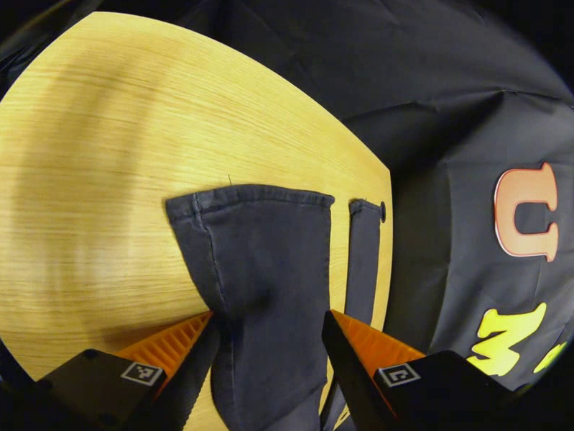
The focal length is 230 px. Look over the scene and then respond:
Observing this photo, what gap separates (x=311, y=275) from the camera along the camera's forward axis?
0.21 meters

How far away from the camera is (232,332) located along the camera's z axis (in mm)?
132

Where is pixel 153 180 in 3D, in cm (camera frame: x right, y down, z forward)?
(-6.8, -2.1, 10.3)

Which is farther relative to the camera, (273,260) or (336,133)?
(336,133)

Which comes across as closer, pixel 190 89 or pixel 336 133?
pixel 190 89

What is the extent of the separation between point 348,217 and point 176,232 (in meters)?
0.24

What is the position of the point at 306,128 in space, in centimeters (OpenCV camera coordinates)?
(2.1, -10.5, 22.9)

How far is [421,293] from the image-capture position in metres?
0.57

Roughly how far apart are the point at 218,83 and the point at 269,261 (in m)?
0.15

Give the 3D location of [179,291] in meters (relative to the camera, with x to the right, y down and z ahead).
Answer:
(-0.059, 0.048, 0.111)

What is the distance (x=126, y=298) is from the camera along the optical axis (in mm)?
86

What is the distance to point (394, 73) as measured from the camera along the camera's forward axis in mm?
474

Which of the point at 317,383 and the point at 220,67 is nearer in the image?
the point at 220,67

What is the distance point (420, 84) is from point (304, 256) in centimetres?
65.9

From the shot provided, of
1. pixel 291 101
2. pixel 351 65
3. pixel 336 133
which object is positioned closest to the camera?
pixel 291 101

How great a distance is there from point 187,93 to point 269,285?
0.532 ft

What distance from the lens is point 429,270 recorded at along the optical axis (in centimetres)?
56.3

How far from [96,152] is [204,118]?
7.3cm

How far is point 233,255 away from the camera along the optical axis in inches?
5.43

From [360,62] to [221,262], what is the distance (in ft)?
2.15

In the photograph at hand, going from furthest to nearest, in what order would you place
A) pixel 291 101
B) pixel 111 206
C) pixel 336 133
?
pixel 336 133, pixel 291 101, pixel 111 206

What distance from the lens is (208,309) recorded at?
126mm

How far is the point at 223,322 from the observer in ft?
0.43
